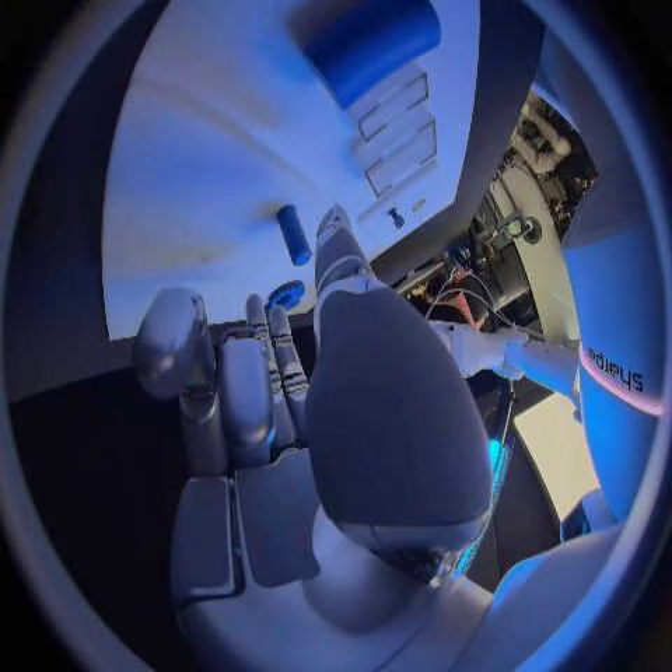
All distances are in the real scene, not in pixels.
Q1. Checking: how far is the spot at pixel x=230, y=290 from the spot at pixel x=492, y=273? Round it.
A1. 153 centimetres

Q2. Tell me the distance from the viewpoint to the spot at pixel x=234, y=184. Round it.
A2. 10 centimetres

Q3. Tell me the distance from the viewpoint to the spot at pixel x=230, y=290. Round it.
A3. 20 centimetres

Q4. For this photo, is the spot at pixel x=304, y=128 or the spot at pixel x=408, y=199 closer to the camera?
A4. the spot at pixel x=304, y=128

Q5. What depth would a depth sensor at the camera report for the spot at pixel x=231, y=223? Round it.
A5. 12 centimetres

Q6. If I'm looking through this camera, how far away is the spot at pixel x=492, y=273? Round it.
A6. 101 centimetres

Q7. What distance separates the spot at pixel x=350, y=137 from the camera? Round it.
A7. 11 centimetres

